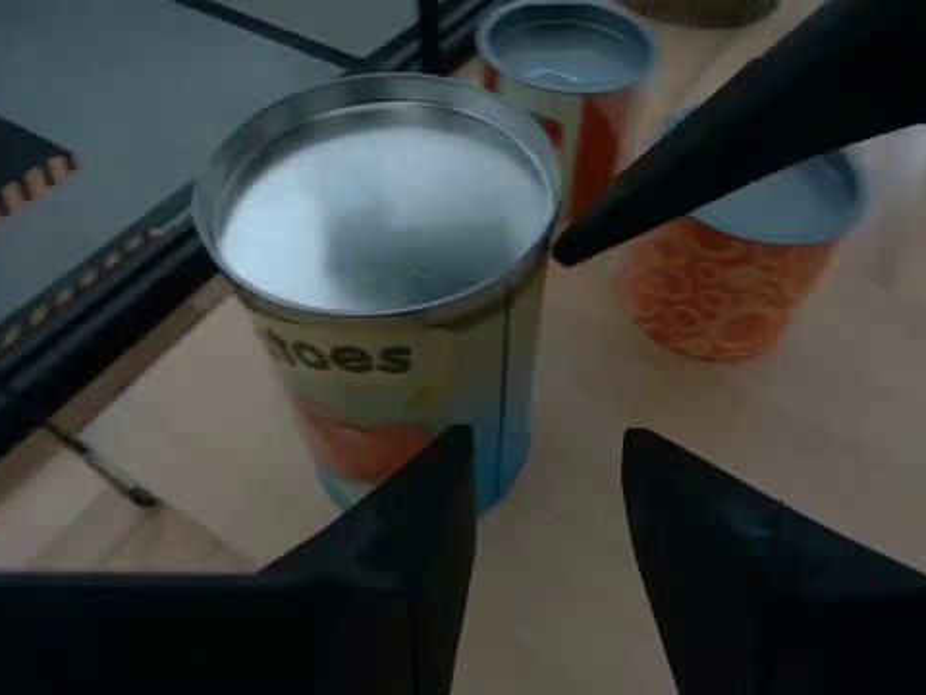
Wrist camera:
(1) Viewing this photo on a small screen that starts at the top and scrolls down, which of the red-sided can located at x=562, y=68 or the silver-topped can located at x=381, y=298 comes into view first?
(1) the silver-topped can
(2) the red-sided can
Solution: (2)
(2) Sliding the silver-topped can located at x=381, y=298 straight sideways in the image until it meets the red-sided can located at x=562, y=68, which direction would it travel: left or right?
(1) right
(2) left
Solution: (1)
